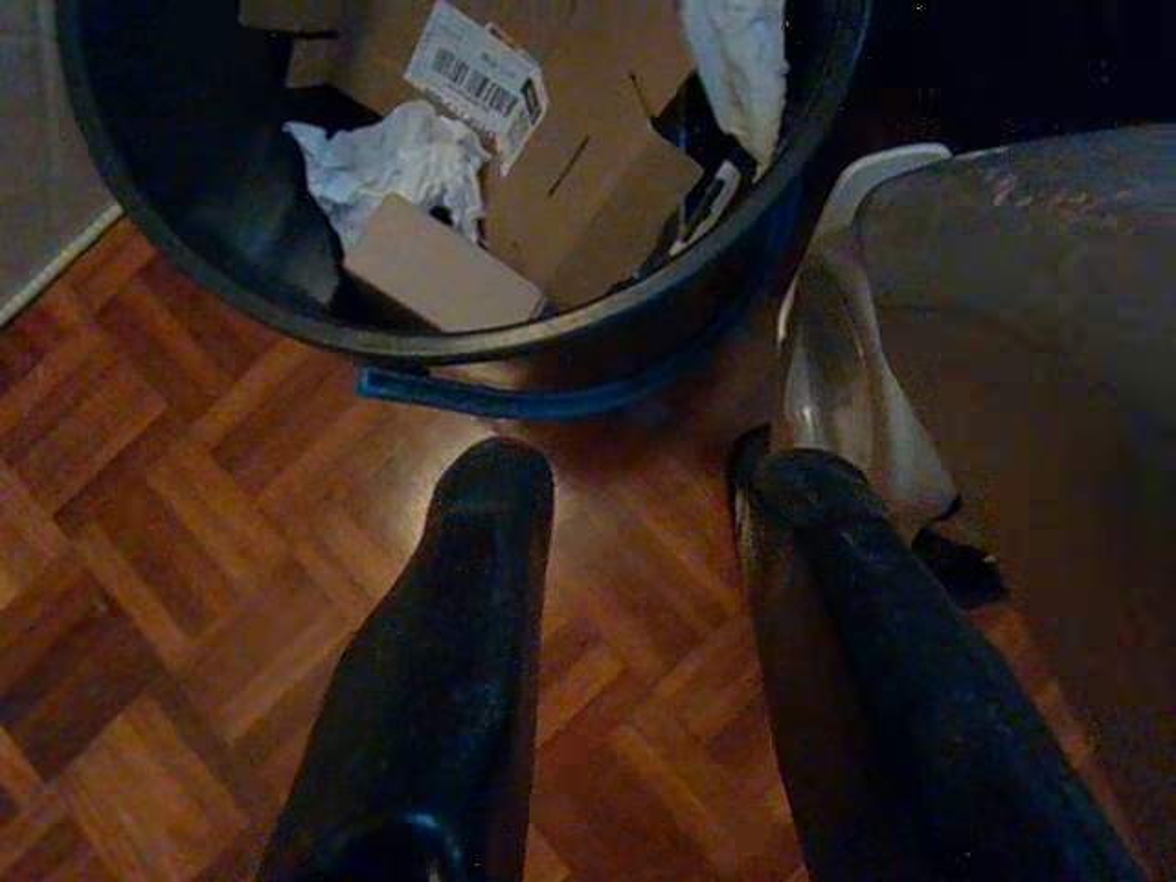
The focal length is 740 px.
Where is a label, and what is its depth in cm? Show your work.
Pixel: (474, 70)
Opposite edges: (447, 109), (509, 46)
Span in the image = sqrt((509 - 447)**2 + (109 - 46)**2) = 88 px
True span ~ 4.6 cm
Depth = focal length * true span / span in the image = 740 * 4.6 / 88 = 38.7 cm
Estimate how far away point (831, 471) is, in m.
0.09
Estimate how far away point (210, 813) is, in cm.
50.3
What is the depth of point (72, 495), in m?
0.53
